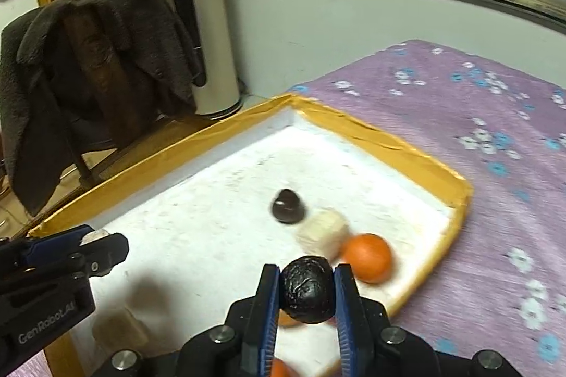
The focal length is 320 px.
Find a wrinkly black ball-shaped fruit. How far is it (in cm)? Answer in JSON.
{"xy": [309, 298], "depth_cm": 10.7}
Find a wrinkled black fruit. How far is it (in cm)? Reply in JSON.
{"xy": [288, 211], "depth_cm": 24.2}
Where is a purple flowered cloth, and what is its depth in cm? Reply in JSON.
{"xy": [549, 269], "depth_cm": 19.6}
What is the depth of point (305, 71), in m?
1.668
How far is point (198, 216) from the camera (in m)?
0.256
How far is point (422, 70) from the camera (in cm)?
48.7
